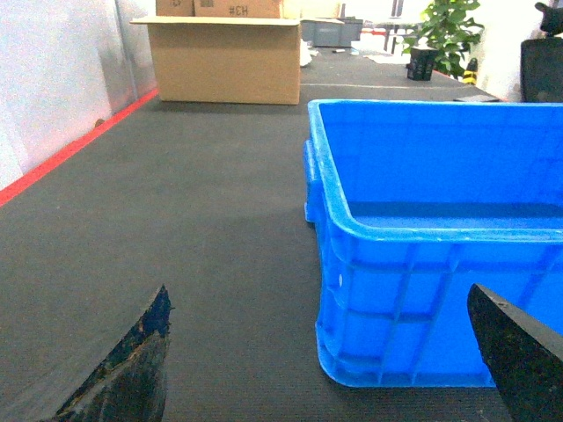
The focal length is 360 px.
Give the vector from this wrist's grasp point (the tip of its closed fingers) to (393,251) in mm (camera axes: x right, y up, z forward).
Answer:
(59, 2, 132)

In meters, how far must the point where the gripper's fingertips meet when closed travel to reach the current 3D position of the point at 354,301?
0.17

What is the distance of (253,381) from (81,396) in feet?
0.91

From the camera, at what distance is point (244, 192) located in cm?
62.8

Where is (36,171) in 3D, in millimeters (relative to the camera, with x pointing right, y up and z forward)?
(-521, 97, 734)

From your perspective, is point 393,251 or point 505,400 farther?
point 393,251

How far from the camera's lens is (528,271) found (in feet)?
0.79

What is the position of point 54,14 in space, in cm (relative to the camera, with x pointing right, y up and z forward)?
(-53.3, 46.5, 81.0)

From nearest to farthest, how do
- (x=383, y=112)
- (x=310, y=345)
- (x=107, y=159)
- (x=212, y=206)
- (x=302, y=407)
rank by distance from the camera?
(x=302, y=407), (x=310, y=345), (x=383, y=112), (x=212, y=206), (x=107, y=159)

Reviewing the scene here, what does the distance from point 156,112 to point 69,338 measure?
85.8cm

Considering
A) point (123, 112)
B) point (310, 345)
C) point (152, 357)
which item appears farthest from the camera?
point (123, 112)

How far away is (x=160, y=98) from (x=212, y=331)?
39.71 inches

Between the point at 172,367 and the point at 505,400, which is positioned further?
the point at 172,367

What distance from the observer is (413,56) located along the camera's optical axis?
1562mm

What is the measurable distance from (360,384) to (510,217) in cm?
39.6

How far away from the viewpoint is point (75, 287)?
41.9 cm

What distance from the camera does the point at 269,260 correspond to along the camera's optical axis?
1.518 feet

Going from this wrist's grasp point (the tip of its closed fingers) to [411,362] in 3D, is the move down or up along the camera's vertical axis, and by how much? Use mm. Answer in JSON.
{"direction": "down", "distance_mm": 99}

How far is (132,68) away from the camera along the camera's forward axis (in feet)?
3.88

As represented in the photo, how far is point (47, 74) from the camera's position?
788 millimetres

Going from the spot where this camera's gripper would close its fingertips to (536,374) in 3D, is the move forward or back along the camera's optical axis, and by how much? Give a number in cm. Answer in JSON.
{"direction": "back", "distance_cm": 2.3}

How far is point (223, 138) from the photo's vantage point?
88.3 cm

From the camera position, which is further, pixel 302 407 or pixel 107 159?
pixel 107 159

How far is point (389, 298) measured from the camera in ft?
0.84

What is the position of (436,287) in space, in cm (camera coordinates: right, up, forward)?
(10.3, -4.9, 25.1)

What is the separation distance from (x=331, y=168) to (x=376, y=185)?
271 mm

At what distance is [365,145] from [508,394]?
46.5cm
